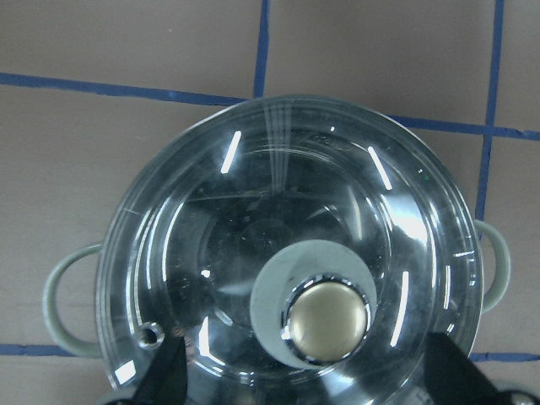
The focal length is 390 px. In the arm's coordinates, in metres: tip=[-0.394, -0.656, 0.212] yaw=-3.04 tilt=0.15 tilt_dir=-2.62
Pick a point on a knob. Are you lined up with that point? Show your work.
Knob: at (328, 316)
Spot straight below the gripper: (291, 323)
Error right in the picture ≈ 0.017 m
Error up in the picture ≈ 0.002 m
Picture right, in the arm's axes = (cos(yaw), sin(yaw)) = (cos(-3.04), sin(-3.04)) = (-0.995, -0.101)
Picture up, in the arm's axes = (-sin(yaw), cos(yaw)) = (0.101, -0.995)
Move = error right · picture right + error up · picture up = 0.017 · (-0.995, -0.101) + 0.002 · (0.101, -0.995) = (-0.017, -0.004) m
Goal = tip + move = (-0.394, -0.656) + (-0.017, -0.004) = (-0.411, -0.660) m
Length of the move = √((-0.017)² + (-0.004)²) = 0.017 m
Lined up (within 0.02 m)? 0.017 < 0.02, so yes
